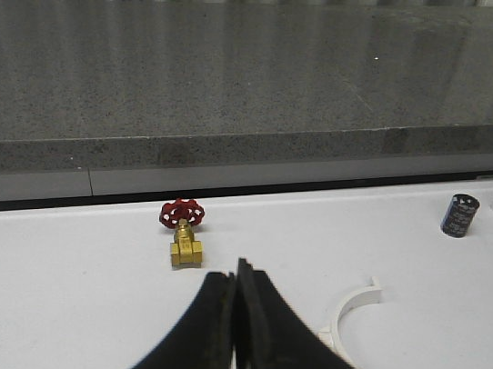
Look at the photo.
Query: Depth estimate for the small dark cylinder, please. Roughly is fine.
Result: roughly 510 millimeters
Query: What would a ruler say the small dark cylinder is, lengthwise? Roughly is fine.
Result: roughly 52 millimeters
